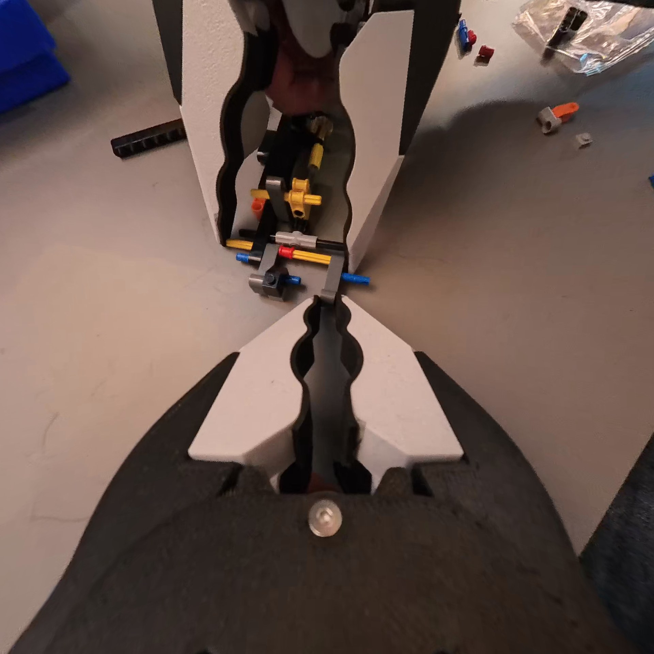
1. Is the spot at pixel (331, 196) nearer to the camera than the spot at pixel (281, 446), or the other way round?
Comparing the spot at pixel (281, 446) with the spot at pixel (331, 196), the nearer to the camera is the spot at pixel (281, 446).
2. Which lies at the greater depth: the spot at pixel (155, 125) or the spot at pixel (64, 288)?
As for the spot at pixel (155, 125) and the spot at pixel (64, 288), the farther away is the spot at pixel (155, 125).
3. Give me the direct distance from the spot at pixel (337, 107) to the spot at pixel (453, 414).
A string stretched from the spot at pixel (337, 107) to the spot at pixel (453, 414) would measure 0.213 m.
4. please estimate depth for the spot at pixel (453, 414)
The distance from the camera to the spot at pixel (453, 414) is 0.072 m.
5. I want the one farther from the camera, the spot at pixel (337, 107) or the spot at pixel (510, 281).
Of the pair the spot at pixel (337, 107) and the spot at pixel (510, 281), the one farther out is the spot at pixel (337, 107).
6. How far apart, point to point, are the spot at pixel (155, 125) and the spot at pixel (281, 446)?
A string stretched from the spot at pixel (155, 125) to the spot at pixel (281, 446) would measure 0.231 m.
